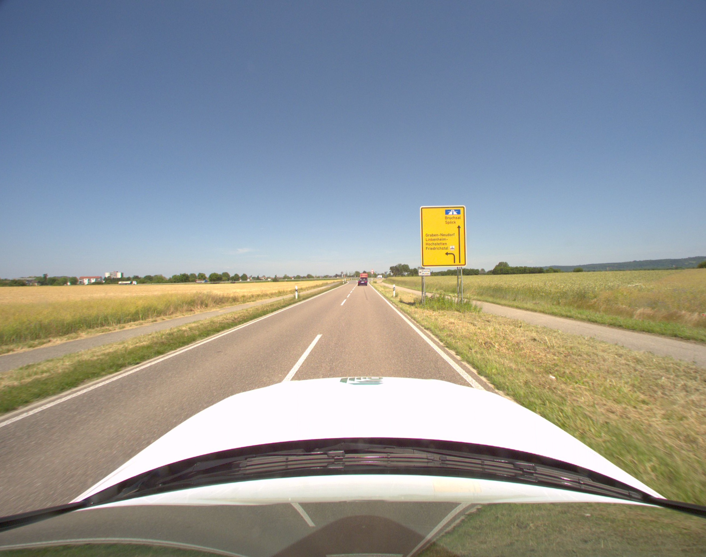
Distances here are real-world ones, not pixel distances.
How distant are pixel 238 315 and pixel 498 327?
1024 cm

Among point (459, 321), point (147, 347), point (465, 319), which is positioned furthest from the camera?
point (465, 319)

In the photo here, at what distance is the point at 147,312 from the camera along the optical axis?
14.5m

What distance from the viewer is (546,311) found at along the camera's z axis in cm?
1255

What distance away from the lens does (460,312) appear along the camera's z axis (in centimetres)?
1218

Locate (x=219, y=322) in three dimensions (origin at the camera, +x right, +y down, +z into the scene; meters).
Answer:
(-4.97, 1.61, 9.50)

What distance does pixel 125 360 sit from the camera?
5206 mm

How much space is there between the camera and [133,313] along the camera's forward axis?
13247 millimetres

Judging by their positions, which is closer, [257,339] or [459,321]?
[257,339]

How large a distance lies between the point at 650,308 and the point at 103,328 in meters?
21.7

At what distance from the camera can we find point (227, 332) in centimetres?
796

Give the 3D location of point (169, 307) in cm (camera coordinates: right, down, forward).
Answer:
(-1172, 186, 1638)

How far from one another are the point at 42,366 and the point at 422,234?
13.1m

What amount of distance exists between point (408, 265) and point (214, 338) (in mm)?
9298

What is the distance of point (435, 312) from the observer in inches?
452

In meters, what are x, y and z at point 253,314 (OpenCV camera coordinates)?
(-4.57, 1.61, 11.53)

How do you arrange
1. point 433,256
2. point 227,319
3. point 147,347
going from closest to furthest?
point 147,347 < point 227,319 < point 433,256

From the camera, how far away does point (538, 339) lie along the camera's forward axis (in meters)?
6.68

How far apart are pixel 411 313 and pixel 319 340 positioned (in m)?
5.08

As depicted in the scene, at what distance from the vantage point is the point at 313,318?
33.9 ft

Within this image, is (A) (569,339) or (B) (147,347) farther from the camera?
(A) (569,339)

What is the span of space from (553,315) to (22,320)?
20340mm

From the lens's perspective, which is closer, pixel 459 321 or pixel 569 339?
pixel 569 339
